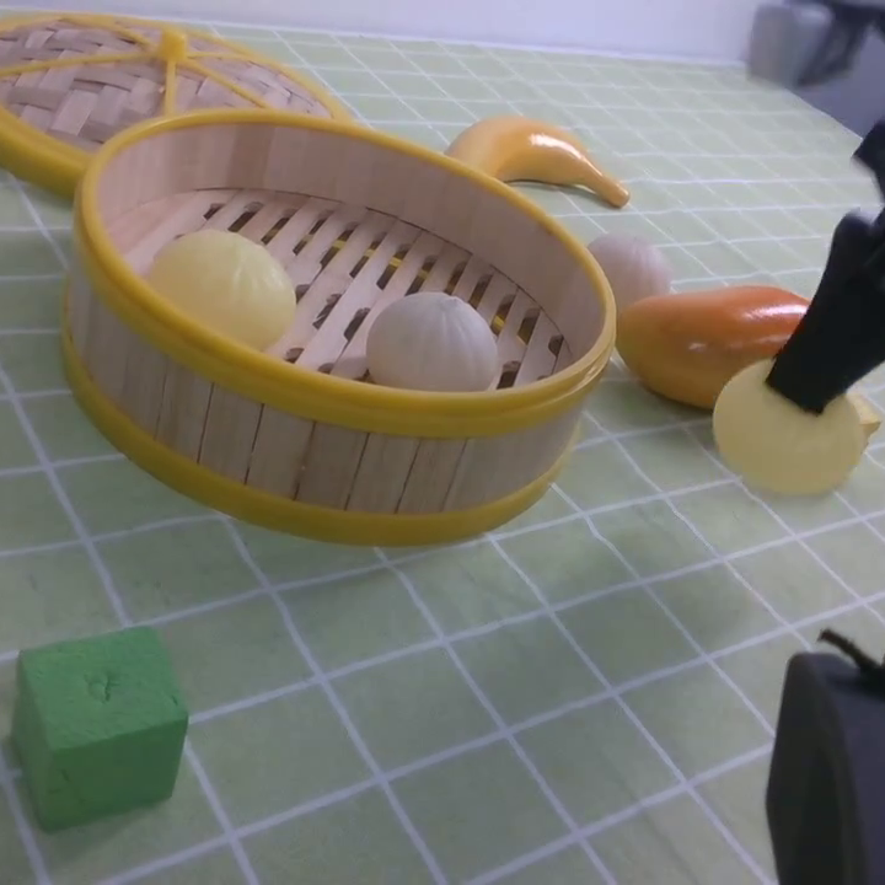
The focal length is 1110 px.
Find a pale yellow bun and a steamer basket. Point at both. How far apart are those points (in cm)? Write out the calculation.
Pale yellow bun: at (221, 289), depth ~ 40.0 cm
Steamer basket: at (280, 444), depth ~ 37.3 cm
Gap in the image plane ~ 6.1 cm
Depth gap = 40.0 - 37.3 = 2.7 cm
Distance = sqrt(gap in the image plane**2 + depth gap**2) = sqrt(6.1**2 + 2.7**2) = 6.7 cm
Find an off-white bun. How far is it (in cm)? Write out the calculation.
Location: (432, 342)
Edges: (368, 336), (498, 346)
Span in pixels = sqrt((498 - 368)**2 + (346 - 336)**2) = 130 px
True span ~ 4.9 cm
Distance from the camera = focal length * true span / span in pixels = 1110 * 4.9 / 130 = 41.8 cm
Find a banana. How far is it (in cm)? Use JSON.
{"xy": [532, 151], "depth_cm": 68.3}
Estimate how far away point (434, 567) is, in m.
0.401
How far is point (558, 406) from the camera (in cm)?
40.7
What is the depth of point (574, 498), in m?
0.458
